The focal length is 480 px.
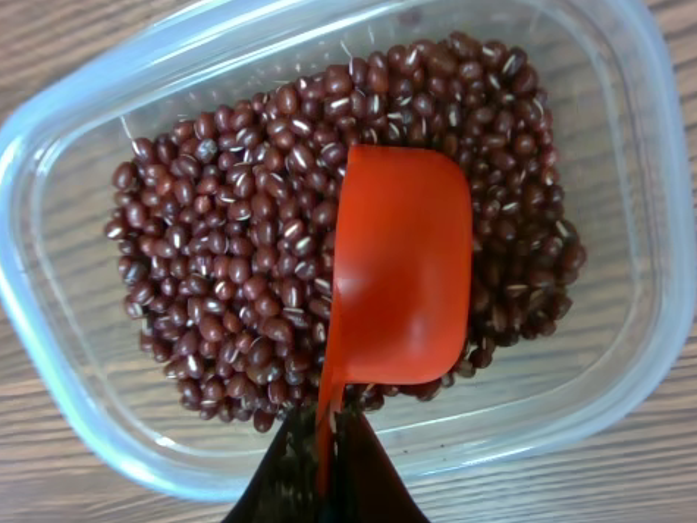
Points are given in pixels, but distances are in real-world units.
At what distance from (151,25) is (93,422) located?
0.432 feet

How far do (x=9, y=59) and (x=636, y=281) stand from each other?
245mm

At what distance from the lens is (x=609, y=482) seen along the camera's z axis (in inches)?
8.01

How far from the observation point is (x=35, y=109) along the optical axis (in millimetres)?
103

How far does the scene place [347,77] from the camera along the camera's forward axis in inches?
5.23

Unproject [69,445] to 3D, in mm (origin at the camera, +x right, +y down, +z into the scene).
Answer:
(-136, 90, 228)

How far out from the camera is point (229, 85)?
16.5 centimetres

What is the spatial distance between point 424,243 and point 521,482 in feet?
0.489

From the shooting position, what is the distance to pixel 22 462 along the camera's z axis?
9.24 inches

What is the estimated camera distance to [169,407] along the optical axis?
0.214 metres

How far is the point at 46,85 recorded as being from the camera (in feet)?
0.573

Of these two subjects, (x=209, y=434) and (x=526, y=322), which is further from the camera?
(x=209, y=434)

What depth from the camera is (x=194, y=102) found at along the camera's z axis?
0.552 feet

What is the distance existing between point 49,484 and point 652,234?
295mm

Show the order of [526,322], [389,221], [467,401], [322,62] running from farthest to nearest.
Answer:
[467,401], [322,62], [526,322], [389,221]

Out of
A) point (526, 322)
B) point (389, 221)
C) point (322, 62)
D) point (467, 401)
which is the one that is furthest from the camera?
point (467, 401)

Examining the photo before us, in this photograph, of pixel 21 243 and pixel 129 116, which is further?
pixel 129 116

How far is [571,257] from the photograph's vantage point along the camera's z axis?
0.136 m

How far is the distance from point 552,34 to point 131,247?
5.94 inches

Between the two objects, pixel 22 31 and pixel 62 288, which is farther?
pixel 62 288

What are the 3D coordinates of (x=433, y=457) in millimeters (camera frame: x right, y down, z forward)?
(37, 85, 207)

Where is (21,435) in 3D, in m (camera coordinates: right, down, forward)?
(-0.161, 0.086, 0.229)

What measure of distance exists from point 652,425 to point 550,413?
1.57 inches
